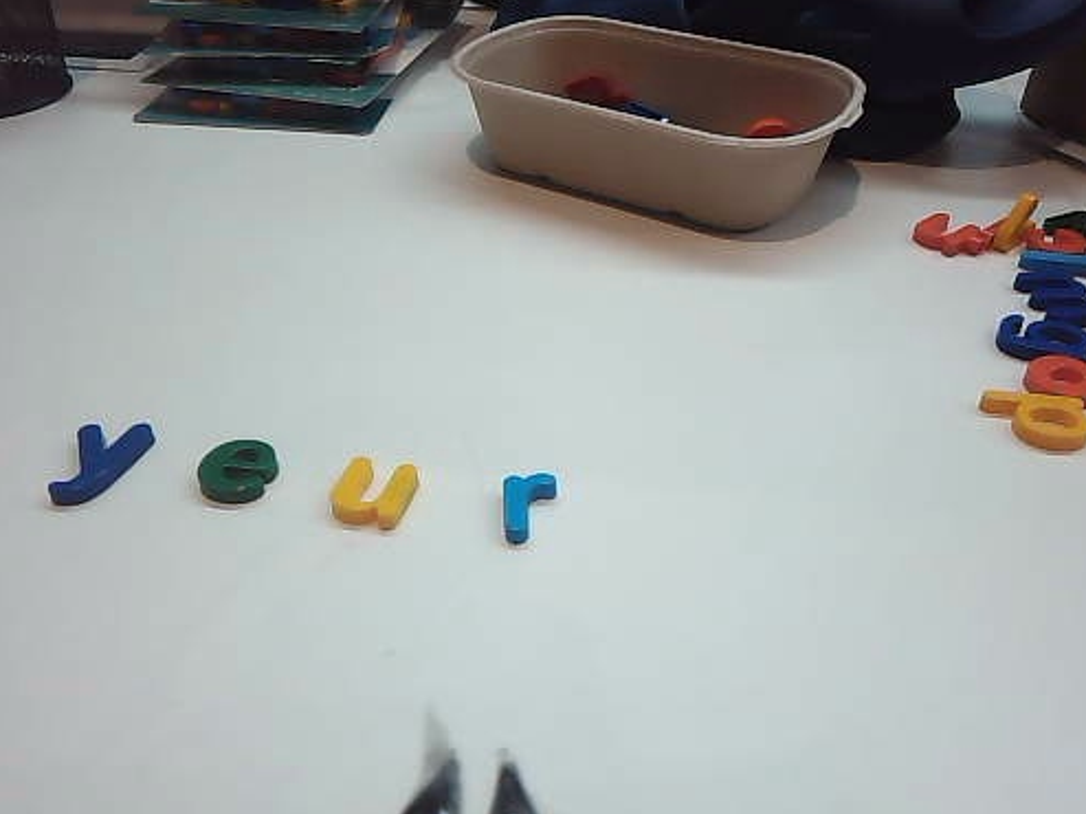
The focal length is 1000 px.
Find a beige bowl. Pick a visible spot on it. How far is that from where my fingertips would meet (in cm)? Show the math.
Where the fingertips would meet: pixel (473, 782), depth ≈ 9.6 cm
Beige bowl: pixel (651, 128), depth ≈ 41.7 cm
Forward = object depth - fingertip depth = 41.7 - 9.6 = 32.1 cm
Right of the fingertips ≈ 4.4 cm
Down from the fingertips ≈ -14.7 cm
Distance = sqrt(forward^2 + right^2 + down^2) = sqrt(32.1^2 + 4.4^2 + (-14.7)^2) = 35.6 cm
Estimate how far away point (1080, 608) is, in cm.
27.1
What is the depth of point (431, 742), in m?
0.236
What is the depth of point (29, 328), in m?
0.375
